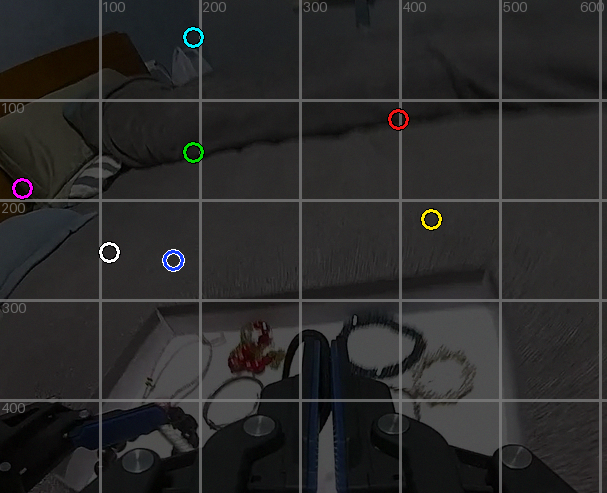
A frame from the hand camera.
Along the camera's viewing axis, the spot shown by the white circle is 0.604 m out.
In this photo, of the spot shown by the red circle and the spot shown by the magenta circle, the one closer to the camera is the spot shown by the red circle.
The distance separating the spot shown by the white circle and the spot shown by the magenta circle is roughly 0.807 m.
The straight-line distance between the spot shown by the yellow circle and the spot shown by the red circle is 0.341 m.
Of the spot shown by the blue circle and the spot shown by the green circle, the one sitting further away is the spot shown by the green circle.
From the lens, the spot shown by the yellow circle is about 0.375 m away.
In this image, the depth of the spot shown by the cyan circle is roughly 2.114 m.
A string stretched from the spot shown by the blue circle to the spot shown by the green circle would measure 0.489 m.
